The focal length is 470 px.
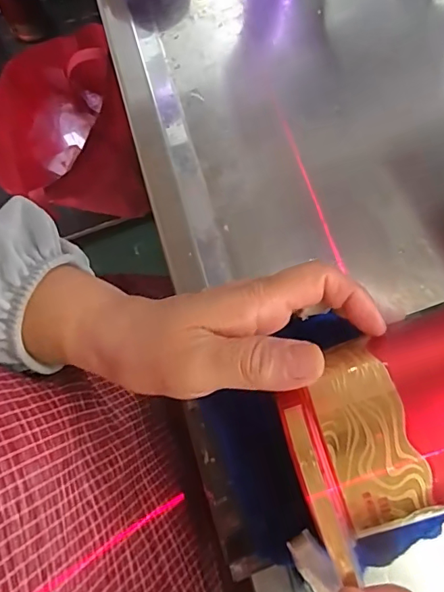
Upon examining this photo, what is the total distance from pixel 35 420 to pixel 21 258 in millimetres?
83

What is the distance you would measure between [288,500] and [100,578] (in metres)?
0.105

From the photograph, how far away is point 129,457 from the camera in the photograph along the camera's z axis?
1.019ft

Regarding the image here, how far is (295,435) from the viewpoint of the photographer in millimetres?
213

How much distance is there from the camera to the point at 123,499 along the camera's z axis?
0.955 feet

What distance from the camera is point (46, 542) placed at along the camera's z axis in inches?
9.07

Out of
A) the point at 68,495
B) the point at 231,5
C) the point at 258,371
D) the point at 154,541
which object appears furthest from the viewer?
the point at 231,5

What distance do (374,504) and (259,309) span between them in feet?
0.316

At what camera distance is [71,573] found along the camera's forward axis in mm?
239

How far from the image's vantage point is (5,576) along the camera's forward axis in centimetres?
20.7

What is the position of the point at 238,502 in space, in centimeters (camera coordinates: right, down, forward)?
(1.2, 11.8, 29.6)

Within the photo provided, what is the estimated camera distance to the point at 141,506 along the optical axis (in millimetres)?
305

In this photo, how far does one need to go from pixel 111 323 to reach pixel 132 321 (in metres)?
0.012

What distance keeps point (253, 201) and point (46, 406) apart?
7.90 inches

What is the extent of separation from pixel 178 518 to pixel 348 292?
196mm

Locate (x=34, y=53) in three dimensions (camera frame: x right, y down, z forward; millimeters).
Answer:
(-297, -394, 718)

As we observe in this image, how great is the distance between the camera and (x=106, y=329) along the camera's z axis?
0.771 ft

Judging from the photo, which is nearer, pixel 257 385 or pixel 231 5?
pixel 257 385

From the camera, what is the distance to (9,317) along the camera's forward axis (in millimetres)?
251

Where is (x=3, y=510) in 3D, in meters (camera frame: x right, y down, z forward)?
(-0.090, 0.086, 0.216)

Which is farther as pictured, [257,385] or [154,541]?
[154,541]

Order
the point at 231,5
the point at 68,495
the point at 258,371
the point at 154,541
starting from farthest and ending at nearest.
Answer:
the point at 231,5 → the point at 154,541 → the point at 68,495 → the point at 258,371
